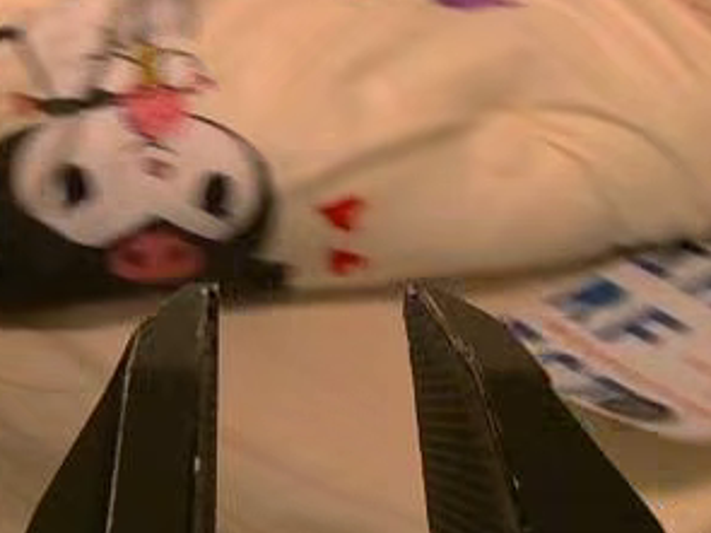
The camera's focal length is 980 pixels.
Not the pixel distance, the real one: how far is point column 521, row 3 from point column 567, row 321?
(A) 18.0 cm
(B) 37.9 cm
(A) 18.0 cm
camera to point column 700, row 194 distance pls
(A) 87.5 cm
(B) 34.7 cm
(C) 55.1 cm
(C) 55.1 cm
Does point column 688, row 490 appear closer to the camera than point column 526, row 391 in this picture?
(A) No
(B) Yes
(A) No
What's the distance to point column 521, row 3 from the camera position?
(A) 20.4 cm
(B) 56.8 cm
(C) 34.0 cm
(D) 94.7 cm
(B) 56.8 cm
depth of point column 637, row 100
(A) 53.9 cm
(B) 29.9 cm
(A) 53.9 cm
